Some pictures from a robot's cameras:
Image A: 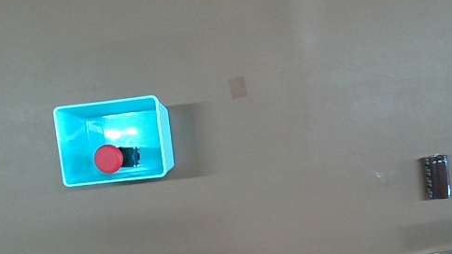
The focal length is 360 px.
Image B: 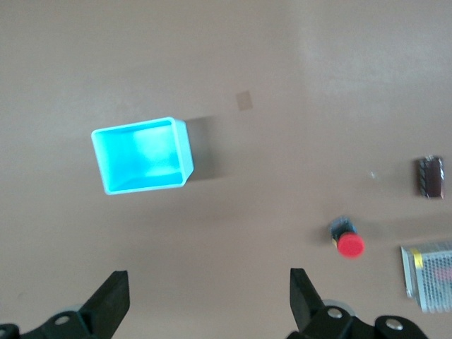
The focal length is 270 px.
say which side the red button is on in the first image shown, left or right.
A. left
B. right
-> A
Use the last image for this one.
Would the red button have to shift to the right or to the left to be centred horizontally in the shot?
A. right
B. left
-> B
